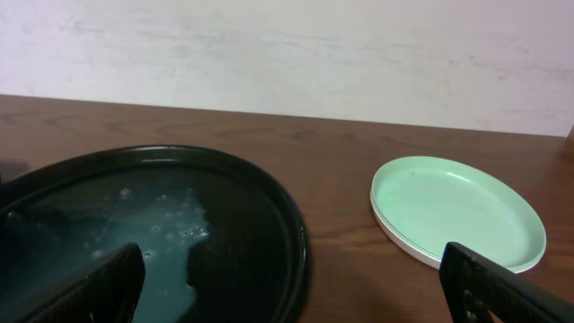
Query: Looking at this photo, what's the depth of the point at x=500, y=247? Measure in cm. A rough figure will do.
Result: 33 centimeters.
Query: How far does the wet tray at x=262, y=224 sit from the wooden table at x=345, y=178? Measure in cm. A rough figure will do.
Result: 16 centimeters.
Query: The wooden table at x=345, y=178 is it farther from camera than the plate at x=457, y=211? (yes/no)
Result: Yes.
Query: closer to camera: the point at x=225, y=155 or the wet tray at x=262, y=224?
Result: The wet tray at x=262, y=224.
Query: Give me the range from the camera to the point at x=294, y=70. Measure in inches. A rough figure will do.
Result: 22 inches.
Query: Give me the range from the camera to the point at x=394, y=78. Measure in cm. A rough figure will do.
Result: 57 centimeters.
